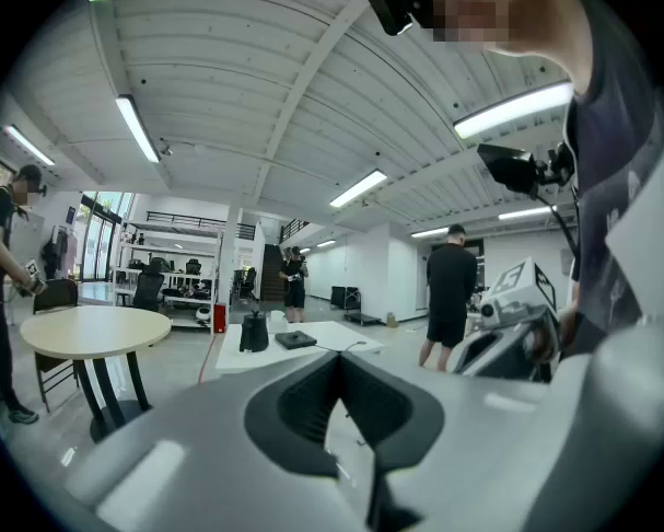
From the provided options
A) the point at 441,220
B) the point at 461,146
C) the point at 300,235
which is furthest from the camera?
the point at 300,235

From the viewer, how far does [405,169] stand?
7.216 ft

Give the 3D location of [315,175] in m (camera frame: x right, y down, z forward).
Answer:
(-0.279, -1.529, 2.586)

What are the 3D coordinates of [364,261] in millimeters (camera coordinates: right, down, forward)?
(979, -149, 4849)

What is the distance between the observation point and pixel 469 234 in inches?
159.32

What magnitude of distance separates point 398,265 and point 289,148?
3740mm

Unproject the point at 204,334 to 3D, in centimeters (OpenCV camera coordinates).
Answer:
(-224.5, 118.8, 234.1)

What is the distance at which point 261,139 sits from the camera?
175.5 centimetres

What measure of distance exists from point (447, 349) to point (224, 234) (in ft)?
13.246

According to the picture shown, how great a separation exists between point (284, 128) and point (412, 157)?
1699mm

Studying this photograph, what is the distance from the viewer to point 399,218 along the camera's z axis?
4.040m

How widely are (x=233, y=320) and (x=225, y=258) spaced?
1.290m

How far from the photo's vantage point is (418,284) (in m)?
4.837

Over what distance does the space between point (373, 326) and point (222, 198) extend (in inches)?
179.19

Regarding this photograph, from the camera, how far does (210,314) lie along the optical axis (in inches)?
96.70

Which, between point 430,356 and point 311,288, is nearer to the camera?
point 430,356

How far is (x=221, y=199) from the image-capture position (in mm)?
2980

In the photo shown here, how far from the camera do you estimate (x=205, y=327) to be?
8.662 ft

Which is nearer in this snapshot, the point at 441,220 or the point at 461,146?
the point at 461,146

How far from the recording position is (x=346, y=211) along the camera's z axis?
3.834 meters

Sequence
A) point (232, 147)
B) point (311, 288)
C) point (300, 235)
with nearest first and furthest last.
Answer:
point (232, 147) → point (300, 235) → point (311, 288)

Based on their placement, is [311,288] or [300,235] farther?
[311,288]

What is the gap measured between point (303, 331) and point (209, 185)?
3.525m
